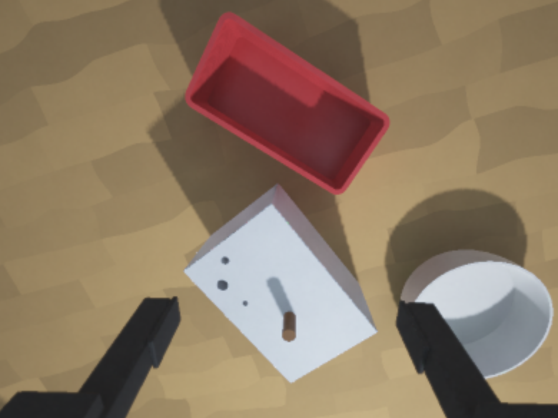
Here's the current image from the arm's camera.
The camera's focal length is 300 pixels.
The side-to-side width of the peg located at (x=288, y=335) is 0.3 in.
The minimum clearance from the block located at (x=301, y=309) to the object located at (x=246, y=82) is 0.8 in.
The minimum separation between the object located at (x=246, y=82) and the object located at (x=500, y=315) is 3.7 in.
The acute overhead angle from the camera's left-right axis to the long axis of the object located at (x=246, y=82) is 31°.
